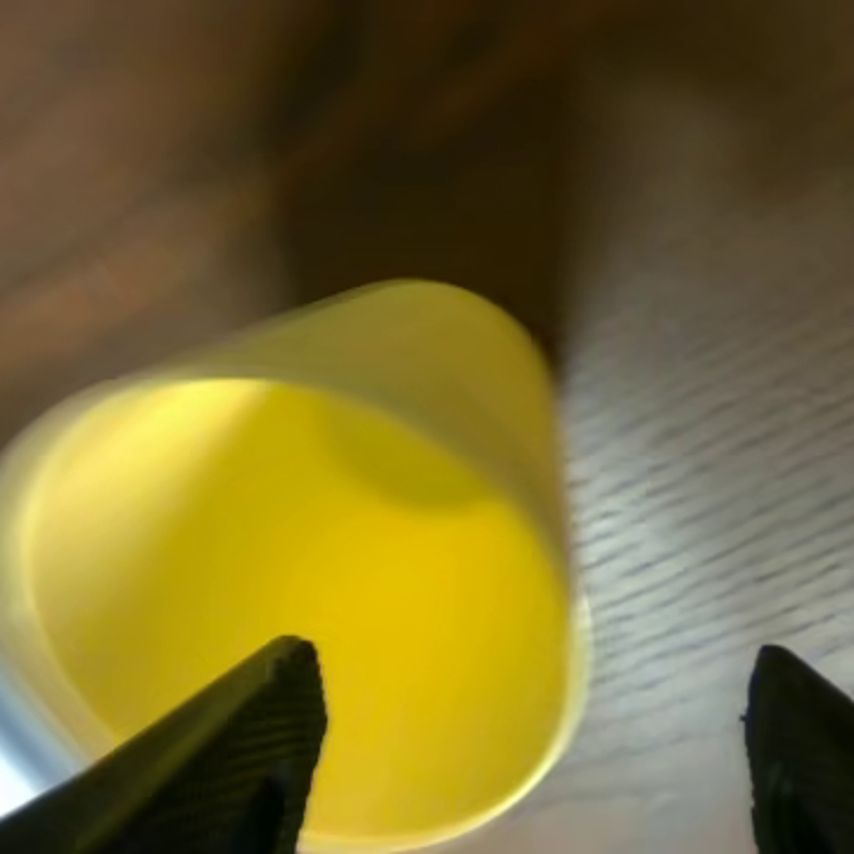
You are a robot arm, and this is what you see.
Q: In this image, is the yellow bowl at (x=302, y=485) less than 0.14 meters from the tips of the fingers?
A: yes
